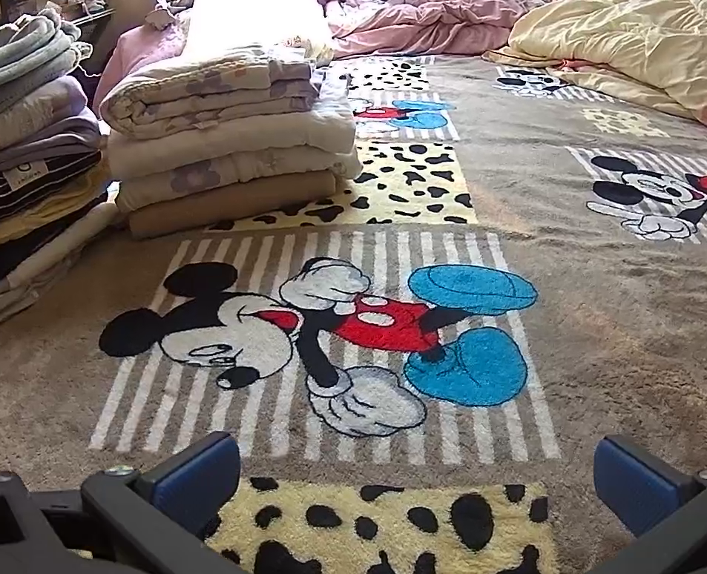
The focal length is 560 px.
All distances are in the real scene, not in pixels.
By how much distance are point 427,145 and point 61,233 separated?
515mm

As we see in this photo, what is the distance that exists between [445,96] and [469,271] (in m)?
0.63

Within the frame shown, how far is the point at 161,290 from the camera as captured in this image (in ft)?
1.71

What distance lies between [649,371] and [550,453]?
0.12 meters

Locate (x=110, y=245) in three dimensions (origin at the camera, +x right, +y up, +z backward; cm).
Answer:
(-28.9, 5.1, -61.3)

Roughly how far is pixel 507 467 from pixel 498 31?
136.8 centimetres

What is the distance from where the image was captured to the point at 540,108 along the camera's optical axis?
0.97 meters

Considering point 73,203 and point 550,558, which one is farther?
point 73,203

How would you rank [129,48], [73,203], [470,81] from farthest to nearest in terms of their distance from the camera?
[129,48]
[470,81]
[73,203]

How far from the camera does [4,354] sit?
17.81 inches

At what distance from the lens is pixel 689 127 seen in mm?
875

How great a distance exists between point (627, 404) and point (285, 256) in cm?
35.1

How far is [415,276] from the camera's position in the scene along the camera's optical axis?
51.3 cm

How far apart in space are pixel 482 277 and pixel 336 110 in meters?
0.27

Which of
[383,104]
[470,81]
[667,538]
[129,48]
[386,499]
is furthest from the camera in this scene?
[129,48]

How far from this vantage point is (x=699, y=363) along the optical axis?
0.39 m

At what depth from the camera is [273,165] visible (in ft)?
2.03

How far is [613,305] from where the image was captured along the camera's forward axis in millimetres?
462

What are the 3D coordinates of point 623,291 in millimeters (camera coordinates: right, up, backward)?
(253, -2, -479)

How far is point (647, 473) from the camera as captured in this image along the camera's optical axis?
10.3cm

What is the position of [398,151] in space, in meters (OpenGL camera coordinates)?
(0.063, 0.195, -0.782)

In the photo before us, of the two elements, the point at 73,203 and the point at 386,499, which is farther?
the point at 73,203
